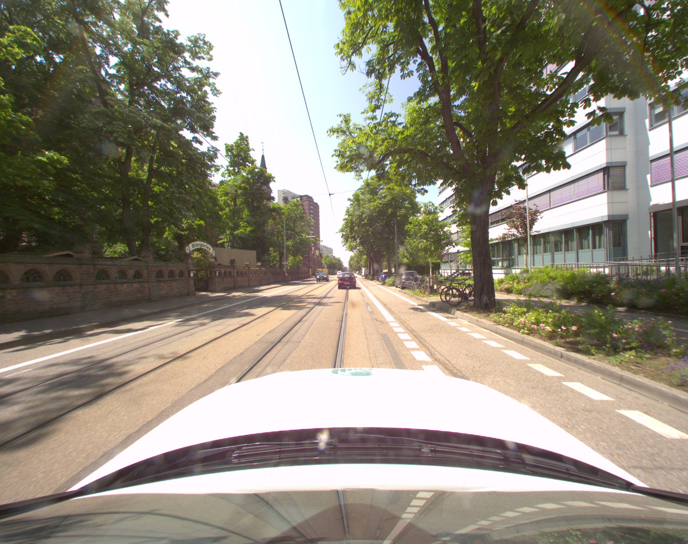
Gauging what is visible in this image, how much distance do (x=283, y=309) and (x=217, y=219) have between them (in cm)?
1903

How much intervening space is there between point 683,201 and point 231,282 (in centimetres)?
3041

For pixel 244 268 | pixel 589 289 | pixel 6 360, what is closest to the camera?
pixel 6 360

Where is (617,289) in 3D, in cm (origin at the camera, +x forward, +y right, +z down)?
(840, 876, 62)

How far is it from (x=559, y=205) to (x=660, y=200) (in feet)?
15.9

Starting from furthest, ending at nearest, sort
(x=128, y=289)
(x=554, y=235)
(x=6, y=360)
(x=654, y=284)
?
(x=554, y=235) → (x=128, y=289) → (x=654, y=284) → (x=6, y=360)

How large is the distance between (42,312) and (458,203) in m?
15.8

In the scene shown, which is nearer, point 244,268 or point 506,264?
point 506,264

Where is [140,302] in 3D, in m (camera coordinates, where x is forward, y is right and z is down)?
(13.79, -11.18, 1.72)

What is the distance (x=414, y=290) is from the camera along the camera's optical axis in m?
16.5

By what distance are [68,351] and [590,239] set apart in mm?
24128

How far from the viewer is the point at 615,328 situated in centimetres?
471

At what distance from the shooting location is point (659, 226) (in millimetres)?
14311

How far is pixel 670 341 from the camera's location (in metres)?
4.66

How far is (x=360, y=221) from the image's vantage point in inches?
1166

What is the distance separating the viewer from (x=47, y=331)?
7.93m

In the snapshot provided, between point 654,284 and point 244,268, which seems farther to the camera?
point 244,268

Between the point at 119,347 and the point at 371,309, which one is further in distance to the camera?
the point at 371,309

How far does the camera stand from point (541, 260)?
20374 mm

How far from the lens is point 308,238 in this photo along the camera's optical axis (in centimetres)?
5257

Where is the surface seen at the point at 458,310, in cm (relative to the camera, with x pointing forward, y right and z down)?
(906, 385, 140)

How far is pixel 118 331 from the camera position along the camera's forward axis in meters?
8.15

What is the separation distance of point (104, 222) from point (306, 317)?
1538cm
